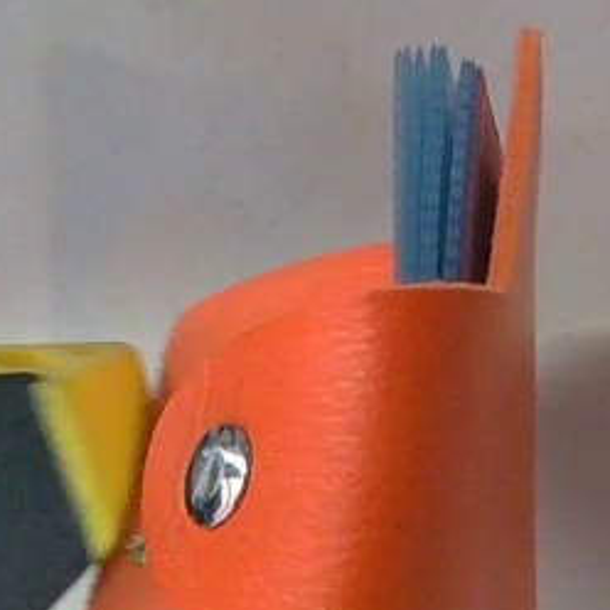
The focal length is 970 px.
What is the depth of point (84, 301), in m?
0.378
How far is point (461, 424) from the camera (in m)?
0.087
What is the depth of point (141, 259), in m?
0.338
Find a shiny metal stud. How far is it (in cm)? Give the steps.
Location: (220, 466)
Opposite edges: (205, 527), (230, 424)
Span in pixels = √((230 − 205)² + (527 − 424)²) = 106 px
Real span ≈ 1.0 cm
Depth = focal length × real span ÷ span in pixels = 970 × 1.0 ÷ 106 = 9.2 cm
